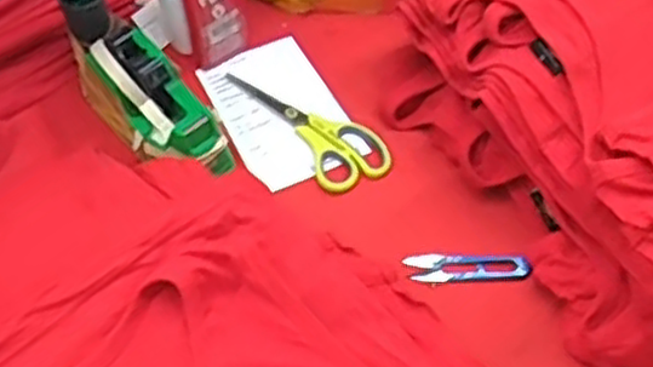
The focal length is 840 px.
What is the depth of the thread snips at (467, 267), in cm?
72.7
